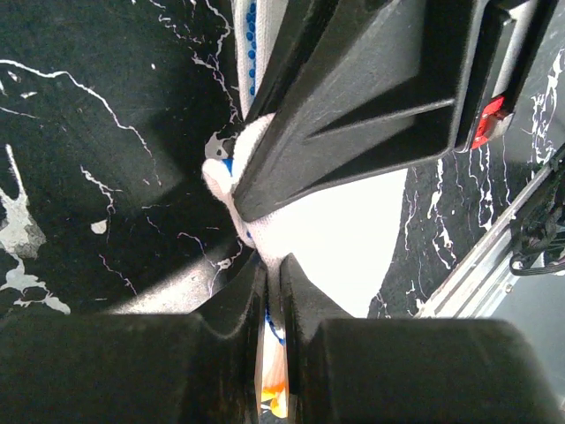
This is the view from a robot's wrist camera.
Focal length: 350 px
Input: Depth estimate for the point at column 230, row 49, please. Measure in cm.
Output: about 14.4 centimetres
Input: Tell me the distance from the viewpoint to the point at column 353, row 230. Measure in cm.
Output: about 19.3 centimetres
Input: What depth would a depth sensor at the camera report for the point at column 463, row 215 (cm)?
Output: about 28.1 centimetres
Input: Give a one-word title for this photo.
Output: Grip
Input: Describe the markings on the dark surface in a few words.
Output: Irregular white, marble-like veins
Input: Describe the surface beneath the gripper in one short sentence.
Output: It is a black, marble-look surface with a lighter edge on the right.
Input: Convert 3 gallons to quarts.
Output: 12 quarts
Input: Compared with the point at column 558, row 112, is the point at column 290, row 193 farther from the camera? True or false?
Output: false
